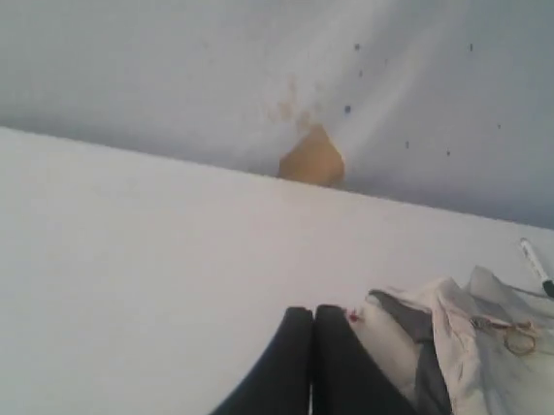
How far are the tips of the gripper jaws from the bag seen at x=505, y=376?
0.334 m

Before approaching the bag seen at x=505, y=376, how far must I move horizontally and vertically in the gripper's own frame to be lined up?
right: 0.158 m; down: 0.196 m

